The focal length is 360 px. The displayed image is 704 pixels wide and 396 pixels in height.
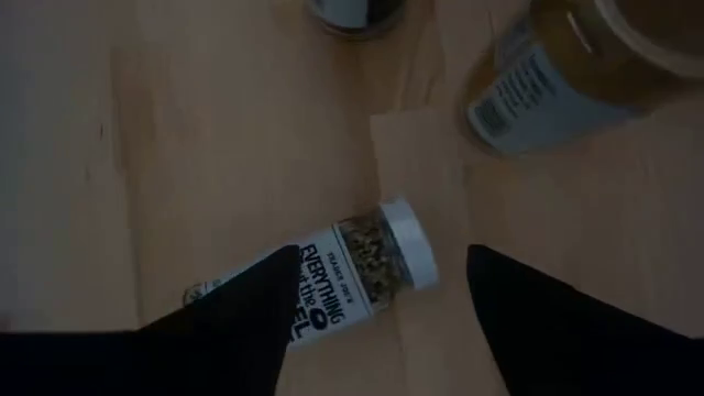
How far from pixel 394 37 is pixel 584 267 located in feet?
0.543

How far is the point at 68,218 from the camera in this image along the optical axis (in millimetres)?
192

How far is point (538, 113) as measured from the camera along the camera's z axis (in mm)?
131

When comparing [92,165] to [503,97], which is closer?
[503,97]

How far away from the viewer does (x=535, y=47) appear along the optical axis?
11.3 centimetres

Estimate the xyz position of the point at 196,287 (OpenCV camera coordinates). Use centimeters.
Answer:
(-8.4, 4.6, 18.8)

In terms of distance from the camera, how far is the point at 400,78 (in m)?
0.200

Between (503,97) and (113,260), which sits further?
(113,260)

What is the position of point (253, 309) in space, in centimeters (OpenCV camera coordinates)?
(-1.9, 2.1, 6.8)

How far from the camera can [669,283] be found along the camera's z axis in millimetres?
192

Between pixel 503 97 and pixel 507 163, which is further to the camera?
pixel 507 163

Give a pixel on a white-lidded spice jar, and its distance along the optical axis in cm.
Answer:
[329,279], 15.2 cm

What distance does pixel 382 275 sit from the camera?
0.514 feet

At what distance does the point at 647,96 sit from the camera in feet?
0.318

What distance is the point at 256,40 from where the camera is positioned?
201 millimetres

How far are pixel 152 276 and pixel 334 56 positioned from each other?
157 mm
